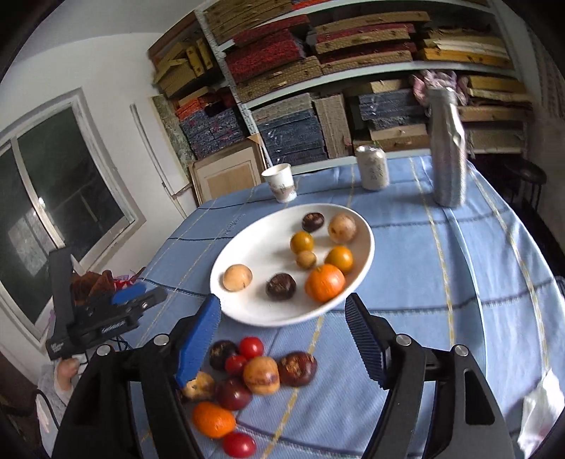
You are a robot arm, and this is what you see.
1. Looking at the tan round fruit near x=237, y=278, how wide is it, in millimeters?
47 mm
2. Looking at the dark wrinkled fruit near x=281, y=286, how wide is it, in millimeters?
41 mm
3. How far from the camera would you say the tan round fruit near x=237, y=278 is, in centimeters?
31.6 cm
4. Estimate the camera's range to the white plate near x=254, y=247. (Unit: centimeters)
40.3 cm
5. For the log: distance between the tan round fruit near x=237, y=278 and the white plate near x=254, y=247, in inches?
3.9 in
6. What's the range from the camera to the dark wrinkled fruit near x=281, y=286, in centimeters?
27.6 cm
